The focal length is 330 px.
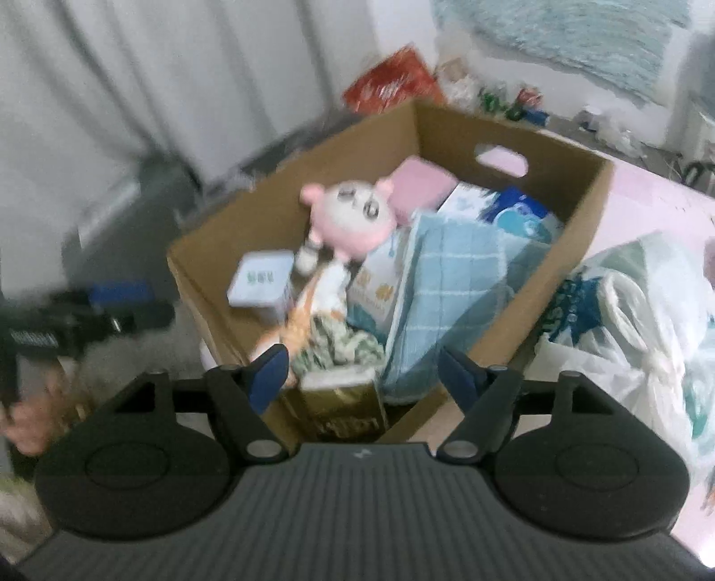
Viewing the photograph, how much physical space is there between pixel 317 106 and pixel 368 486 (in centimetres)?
171.5

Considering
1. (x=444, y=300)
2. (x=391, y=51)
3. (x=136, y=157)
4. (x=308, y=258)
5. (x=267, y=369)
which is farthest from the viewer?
(x=391, y=51)

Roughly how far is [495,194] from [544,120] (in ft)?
4.588

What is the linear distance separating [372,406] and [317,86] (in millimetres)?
1611

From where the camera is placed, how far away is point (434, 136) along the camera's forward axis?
418mm

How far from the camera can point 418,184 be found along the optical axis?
422mm

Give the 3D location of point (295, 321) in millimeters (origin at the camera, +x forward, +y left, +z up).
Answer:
(300, 60, -41)

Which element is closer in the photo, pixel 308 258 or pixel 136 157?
pixel 308 258

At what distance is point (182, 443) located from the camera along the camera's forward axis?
5.4 centimetres

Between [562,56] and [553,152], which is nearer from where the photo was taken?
[553,152]

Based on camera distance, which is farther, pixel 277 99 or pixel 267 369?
pixel 277 99

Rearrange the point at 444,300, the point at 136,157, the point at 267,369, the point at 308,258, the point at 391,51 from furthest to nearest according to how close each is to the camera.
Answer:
1. the point at 391,51
2. the point at 136,157
3. the point at 308,258
4. the point at 444,300
5. the point at 267,369

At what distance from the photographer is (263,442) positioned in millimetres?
60

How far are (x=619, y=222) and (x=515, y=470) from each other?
1.653 ft

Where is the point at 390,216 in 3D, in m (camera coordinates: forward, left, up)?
(0.362, -0.031, 0.065)

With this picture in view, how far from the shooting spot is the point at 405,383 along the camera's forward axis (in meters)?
0.247

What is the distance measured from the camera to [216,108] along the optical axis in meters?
1.129

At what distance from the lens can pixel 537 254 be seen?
27.9cm

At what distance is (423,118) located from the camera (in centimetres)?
41.1

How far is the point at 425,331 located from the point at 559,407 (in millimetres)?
192

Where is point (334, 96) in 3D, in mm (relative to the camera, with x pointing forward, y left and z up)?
(1512, 135, 895)

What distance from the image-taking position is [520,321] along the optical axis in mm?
204

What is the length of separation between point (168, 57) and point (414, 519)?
1.373 m
